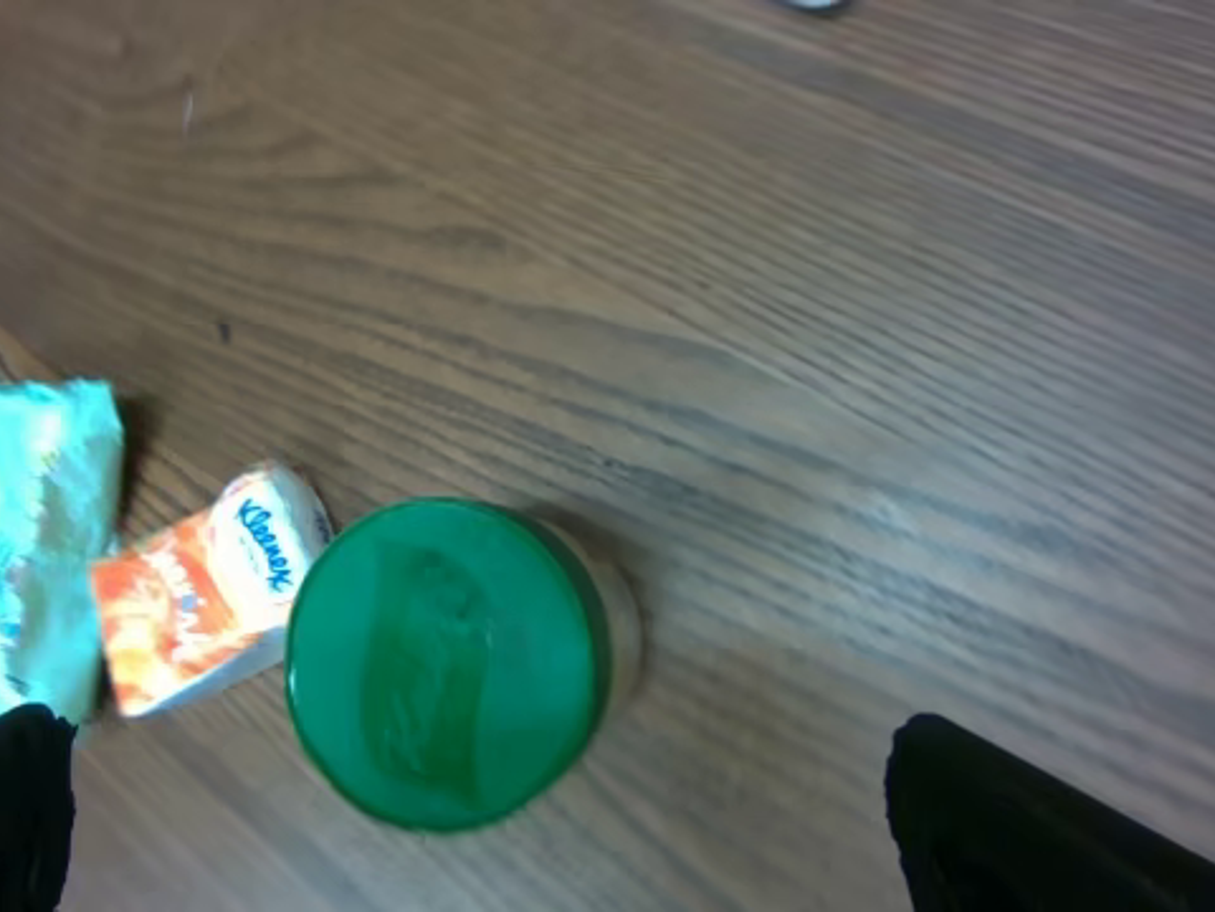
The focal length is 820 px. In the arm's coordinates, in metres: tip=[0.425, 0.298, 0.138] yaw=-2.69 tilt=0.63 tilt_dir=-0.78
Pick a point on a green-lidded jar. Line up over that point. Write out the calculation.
Green-lidded jar: pixel (464, 637)
Where the gripper would land: (578, 690)
Error right in the picture ≈ -0.022 m
Error up in the picture ≈ 0.009 m
Picture right, in the arm's axes = (cos(yaw), sin(yaw)) = (cos(-2.69), sin(-2.69)) = (-0.900, -0.436)
Picture up, in the arm's axes = (-sin(yaw), cos(yaw)) = (0.436, -0.900)
Move = error right × picture right + error up × picture up = -0.022 × (-0.900, -0.436) + 0.009 × (0.436, -0.900) = (0.024, 0.001) m
Goal = tip + move = (0.425, 0.298) + (0.024, 0.001) = (0.449, 0.299) m
Distance to move = √(0.024² + 0.001²) = 0.024 m
Lined up before moving (within 0.02 m)? 0.024 ≥ 0.02, so no
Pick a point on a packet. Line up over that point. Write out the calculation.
Packet: pixel (198, 586)
Where the gripper would land: (578, 690)
Error right in the picture ≈ -0.119 m
Error up in the picture ≈ 0.018 m
Picture right, in the arm's axes = (cos(yaw), sin(yaw)) = (cos(-2.69), sin(-2.69)) = (-0.900, -0.436)
Picture up, in the arm's axes = (-sin(yaw), cos(yaw)) = (0.436, -0.900)
Move = error right × picture right + error up × picture up = -0.119 × (-0.900, -0.436) + 0.018 × (0.436, -0.900) = (0.115, 0.036) m
Goal = tip + move = (0.425, 0.298) + (0.115, 0.036) = (0.540, 0.334) m
Distance to move = √(0.115² + 0.036²) = 0.121 m
Lined up before moving (within 0.02 m)? 0.121 ≥ 0.02, so no
